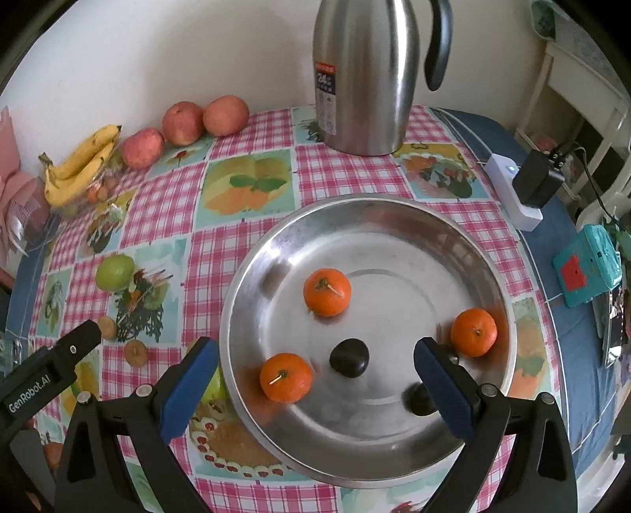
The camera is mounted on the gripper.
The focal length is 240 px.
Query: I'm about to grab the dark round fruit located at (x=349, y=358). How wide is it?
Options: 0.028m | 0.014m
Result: 0.028m
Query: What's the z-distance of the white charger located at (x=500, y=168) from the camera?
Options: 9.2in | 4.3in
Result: 9.2in
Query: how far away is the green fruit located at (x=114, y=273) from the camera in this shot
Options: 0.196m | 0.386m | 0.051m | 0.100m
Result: 0.196m
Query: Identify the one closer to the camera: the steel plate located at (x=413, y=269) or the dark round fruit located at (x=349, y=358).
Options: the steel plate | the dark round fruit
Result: the dark round fruit
